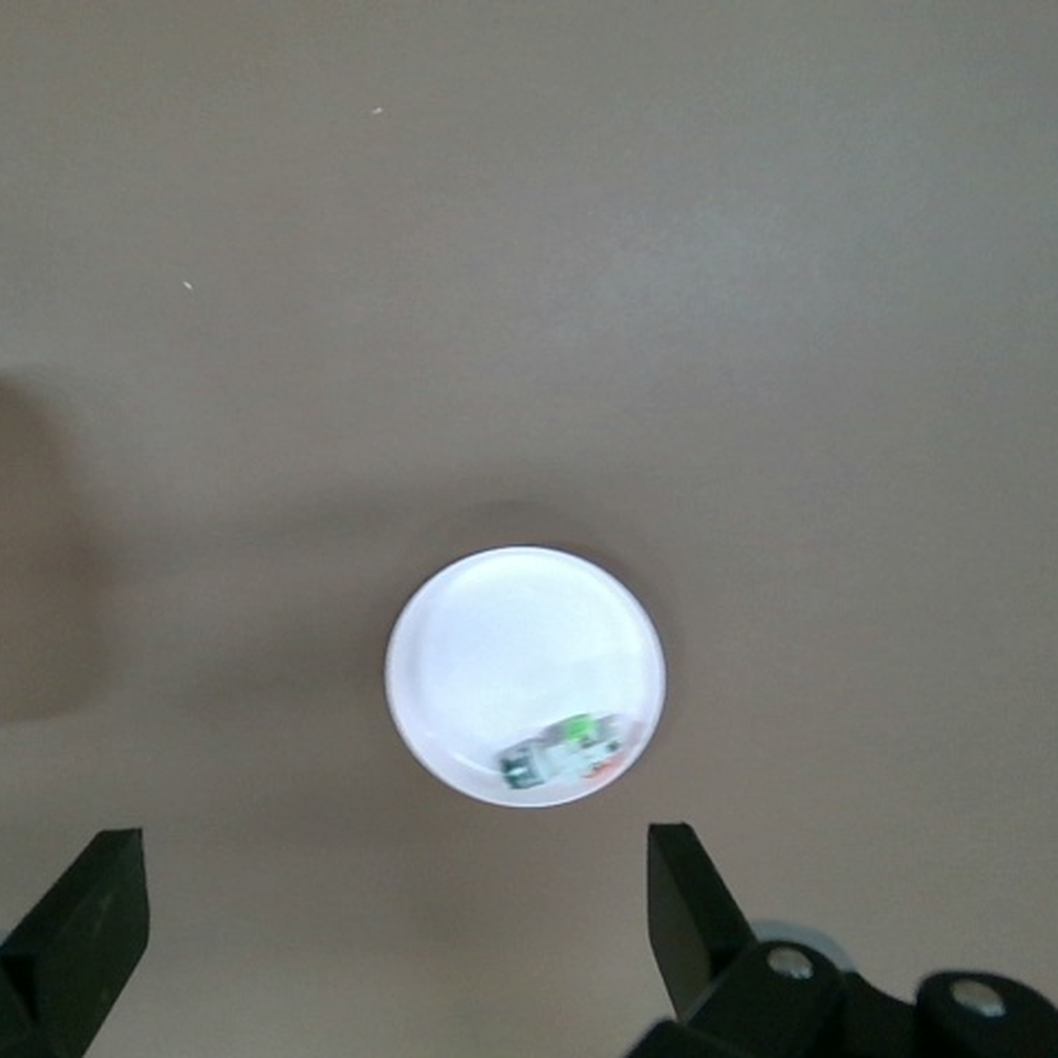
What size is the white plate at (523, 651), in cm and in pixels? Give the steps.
Actual span ~ 18.6 cm
Opposite edges: (386, 676), (664, 676)
Span in the image = 664 - 386 = 278 px
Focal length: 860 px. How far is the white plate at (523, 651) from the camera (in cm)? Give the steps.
Distance from the camera = focal length * actual span / span in the image = 860 * 18.6 / 278 = 57.5 cm
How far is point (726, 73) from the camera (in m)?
0.503
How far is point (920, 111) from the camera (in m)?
0.495
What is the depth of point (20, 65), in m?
0.549
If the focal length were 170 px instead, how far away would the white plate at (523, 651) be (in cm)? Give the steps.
Distance from the camera = focal length * actual span / span in the image = 170 * 18.6 / 278 = 11.4 cm
